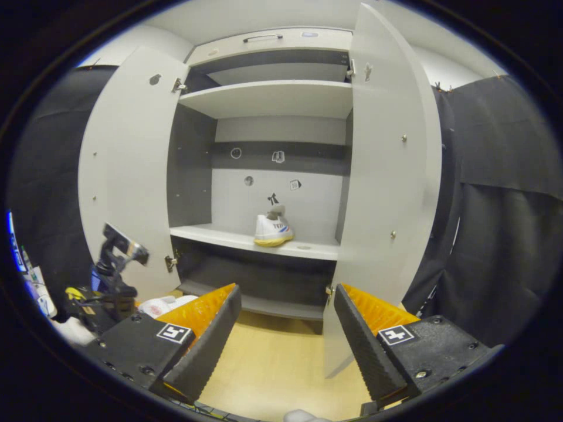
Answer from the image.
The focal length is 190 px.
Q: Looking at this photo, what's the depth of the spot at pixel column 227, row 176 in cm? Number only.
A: 68.6
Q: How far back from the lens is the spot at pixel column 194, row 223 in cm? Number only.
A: 61.1
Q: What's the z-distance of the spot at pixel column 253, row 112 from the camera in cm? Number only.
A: 56.8
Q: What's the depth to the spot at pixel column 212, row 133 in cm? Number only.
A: 63.8
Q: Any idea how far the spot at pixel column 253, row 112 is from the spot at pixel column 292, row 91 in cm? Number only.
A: 23.1
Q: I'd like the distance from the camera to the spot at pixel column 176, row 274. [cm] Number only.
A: 48.7
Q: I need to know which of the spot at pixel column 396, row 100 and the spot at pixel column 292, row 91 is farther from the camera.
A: spot at pixel column 292, row 91
